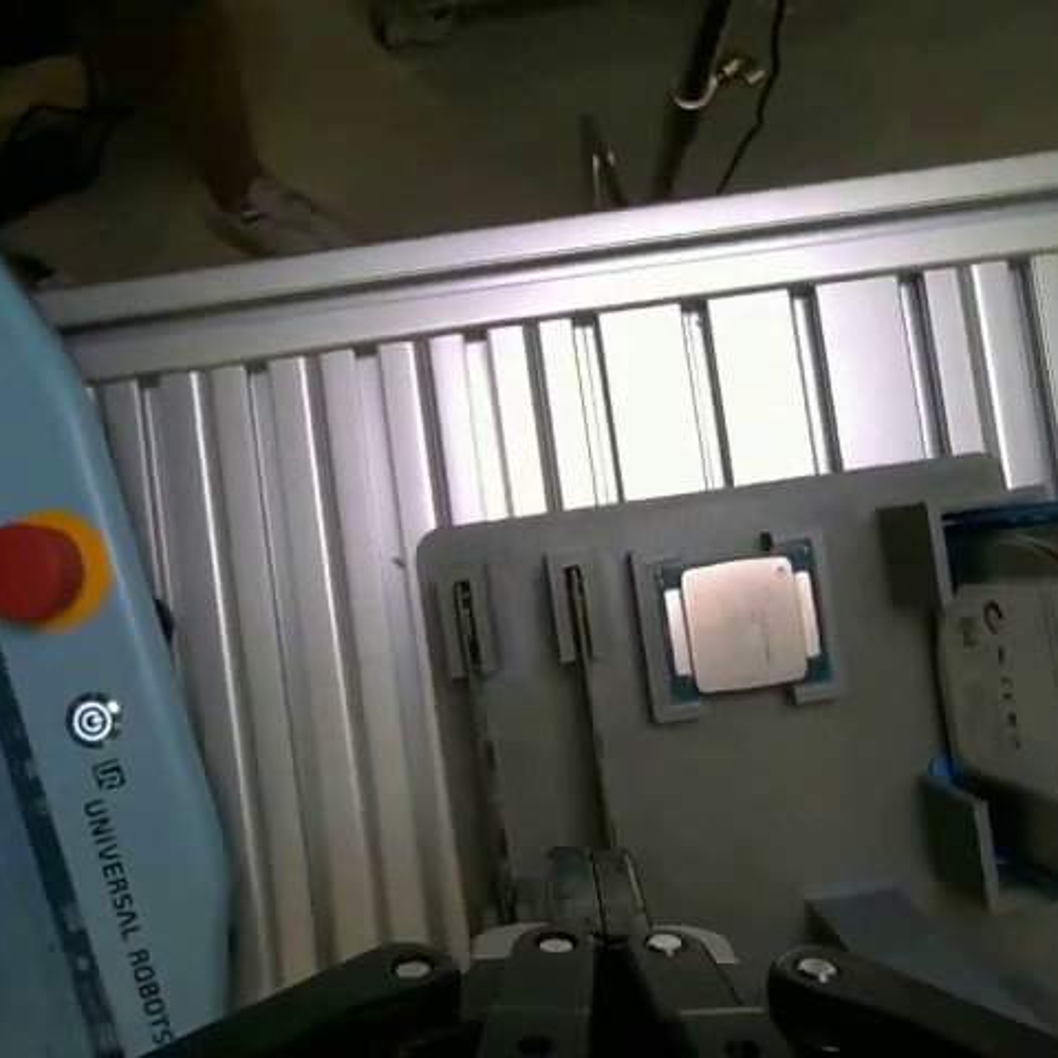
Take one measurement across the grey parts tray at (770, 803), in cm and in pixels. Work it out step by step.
True size ≈ 16.9 cm
Edge pixels: (453, 803), (937, 734)
Apparent size = √((937 − 453)² + (803 − 734)²) = 489 px
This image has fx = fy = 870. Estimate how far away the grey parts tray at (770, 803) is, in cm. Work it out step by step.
Distance from the camera = focal length × true size / apparent size = 870 × 16.9 / 489 = 30.1 cm
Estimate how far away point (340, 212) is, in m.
1.13
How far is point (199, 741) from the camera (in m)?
0.31
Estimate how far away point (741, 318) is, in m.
0.31
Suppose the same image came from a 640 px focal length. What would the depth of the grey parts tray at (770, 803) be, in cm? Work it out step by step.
Distance from the camera = focal length × true size / apparent size = 640 × 16.9 / 489 = 22.1 cm
